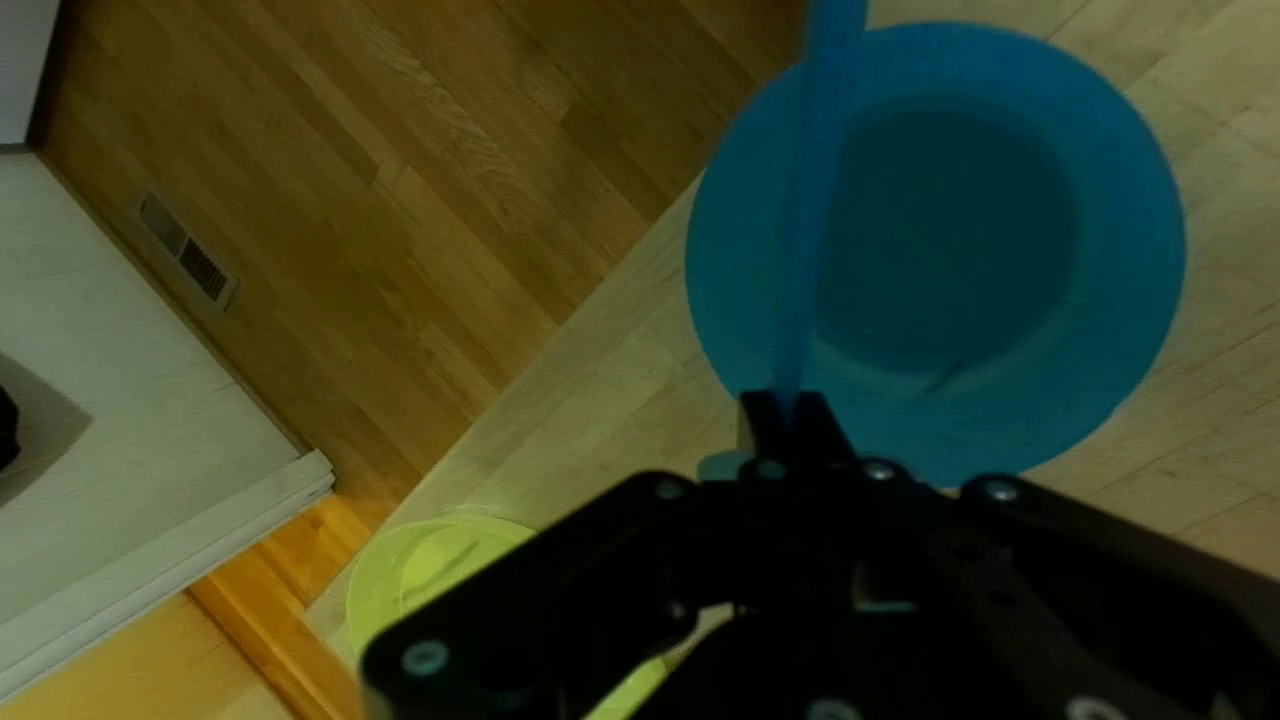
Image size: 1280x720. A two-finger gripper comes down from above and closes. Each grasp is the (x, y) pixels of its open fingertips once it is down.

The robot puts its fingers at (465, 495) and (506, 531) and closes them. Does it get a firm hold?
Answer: No

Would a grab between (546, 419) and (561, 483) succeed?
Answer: No

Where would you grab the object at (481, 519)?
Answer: [[481, 489], [490, 537]]

